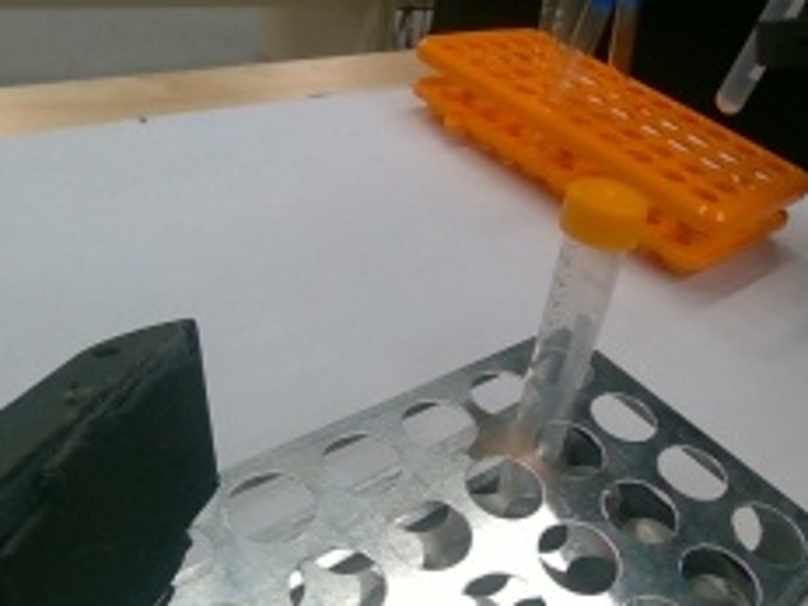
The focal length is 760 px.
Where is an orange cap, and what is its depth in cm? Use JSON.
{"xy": [603, 215], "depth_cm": 18.3}
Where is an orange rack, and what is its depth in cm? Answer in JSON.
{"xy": [547, 110], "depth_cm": 44.7}
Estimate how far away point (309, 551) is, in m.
0.153
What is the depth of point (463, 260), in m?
0.389
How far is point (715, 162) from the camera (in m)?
0.450
